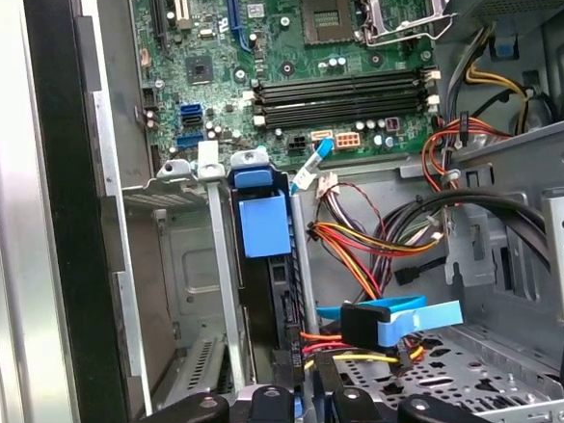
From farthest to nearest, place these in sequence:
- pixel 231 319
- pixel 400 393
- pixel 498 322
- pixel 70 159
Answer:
pixel 498 322 > pixel 400 393 > pixel 231 319 > pixel 70 159

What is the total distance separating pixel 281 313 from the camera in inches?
7.00

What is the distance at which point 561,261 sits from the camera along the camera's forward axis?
0.18 meters

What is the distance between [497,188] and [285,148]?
16.0cm

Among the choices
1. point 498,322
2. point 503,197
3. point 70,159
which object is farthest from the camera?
point 498,322

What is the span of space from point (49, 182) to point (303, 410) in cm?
14.7

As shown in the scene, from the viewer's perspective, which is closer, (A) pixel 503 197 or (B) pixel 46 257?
(A) pixel 503 197

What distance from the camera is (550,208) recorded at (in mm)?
180

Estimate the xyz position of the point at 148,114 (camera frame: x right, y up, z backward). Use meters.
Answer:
(-0.105, 0.077, -0.299)

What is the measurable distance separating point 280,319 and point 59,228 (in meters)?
0.10

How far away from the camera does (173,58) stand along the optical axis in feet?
1.02

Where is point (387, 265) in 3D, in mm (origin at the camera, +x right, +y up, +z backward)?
(75, -39, -275)

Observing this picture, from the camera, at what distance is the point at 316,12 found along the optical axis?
32.3 cm

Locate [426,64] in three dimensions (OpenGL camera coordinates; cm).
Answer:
(12.4, 12.6, -33.1)

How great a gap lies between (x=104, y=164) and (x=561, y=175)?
0.775 feet

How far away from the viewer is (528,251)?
0.845 feet

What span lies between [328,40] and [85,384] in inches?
11.78

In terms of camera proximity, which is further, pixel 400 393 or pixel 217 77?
pixel 217 77

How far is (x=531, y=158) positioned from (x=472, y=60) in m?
0.12

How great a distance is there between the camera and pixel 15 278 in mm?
315

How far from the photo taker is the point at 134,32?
312mm

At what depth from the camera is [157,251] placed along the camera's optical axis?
309 millimetres
